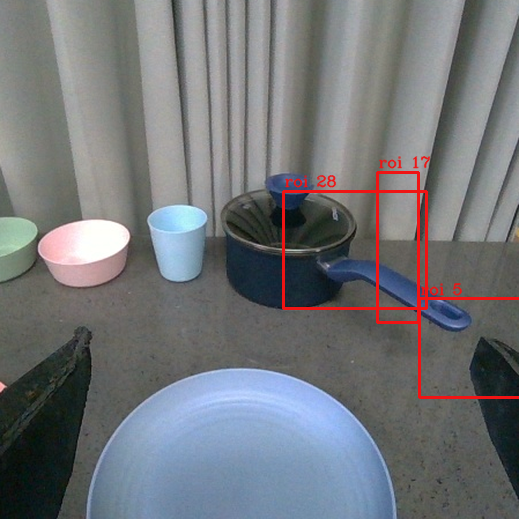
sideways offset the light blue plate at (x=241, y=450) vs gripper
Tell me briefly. 0.008 m to the left, more or less.
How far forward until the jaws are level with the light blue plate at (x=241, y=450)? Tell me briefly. About 0.172 m.
